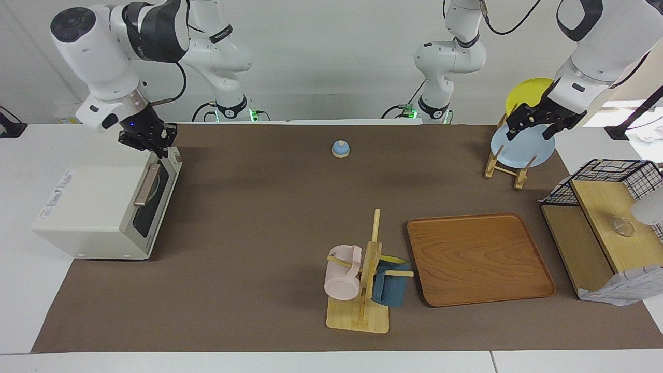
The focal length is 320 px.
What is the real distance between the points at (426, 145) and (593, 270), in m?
0.619
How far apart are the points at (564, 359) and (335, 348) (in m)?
0.567
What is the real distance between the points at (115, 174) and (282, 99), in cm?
122.2
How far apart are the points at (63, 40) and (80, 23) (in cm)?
3.7
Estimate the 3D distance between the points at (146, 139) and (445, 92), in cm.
102.3
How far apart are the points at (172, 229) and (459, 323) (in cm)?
85.6
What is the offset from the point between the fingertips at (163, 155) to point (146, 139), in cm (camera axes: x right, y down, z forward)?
0.2, -2.8, -7.6
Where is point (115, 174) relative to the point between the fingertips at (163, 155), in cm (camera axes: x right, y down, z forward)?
-13.8, 4.9, 2.7
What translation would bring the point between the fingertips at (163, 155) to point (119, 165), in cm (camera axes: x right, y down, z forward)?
-14.1, 2.3, 4.6
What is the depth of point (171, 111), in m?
1.941
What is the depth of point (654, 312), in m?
0.858
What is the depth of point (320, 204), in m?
1.033
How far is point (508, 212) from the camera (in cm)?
101.8
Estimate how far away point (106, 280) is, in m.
0.877
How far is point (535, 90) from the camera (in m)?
1.097
